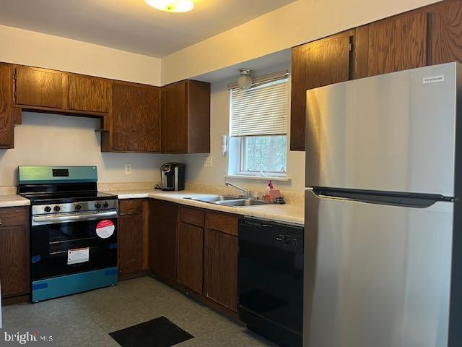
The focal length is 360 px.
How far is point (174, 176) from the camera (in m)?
4.059
